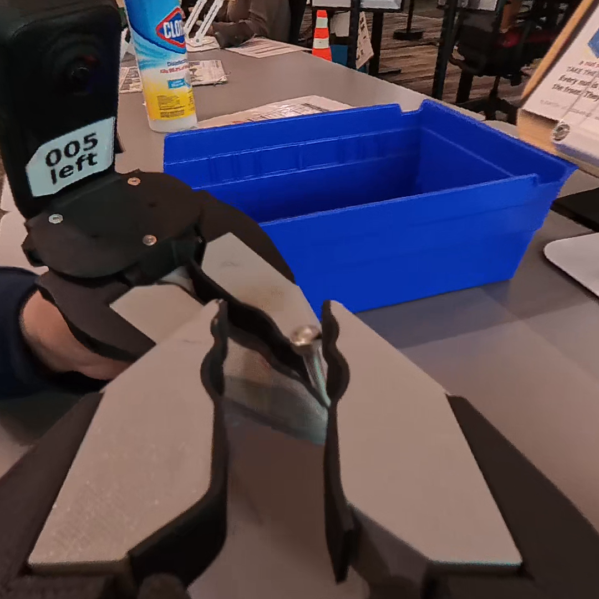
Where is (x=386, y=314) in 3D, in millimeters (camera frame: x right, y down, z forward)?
(70, 16, 376)

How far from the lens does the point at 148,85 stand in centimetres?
75.4

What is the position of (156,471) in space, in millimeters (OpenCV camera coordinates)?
(-25, 30, 72)

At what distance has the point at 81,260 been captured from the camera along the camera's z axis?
0.175 m

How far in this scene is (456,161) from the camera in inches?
18.49

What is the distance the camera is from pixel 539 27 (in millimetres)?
2690

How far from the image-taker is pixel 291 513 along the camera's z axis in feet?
0.768

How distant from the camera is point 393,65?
489.1cm

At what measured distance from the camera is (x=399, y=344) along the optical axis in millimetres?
347

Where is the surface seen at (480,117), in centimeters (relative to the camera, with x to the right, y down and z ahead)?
(29.3, -28.8, 78.8)

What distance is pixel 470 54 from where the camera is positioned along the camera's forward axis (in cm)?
285.8

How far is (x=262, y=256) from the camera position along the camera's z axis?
0.194 meters
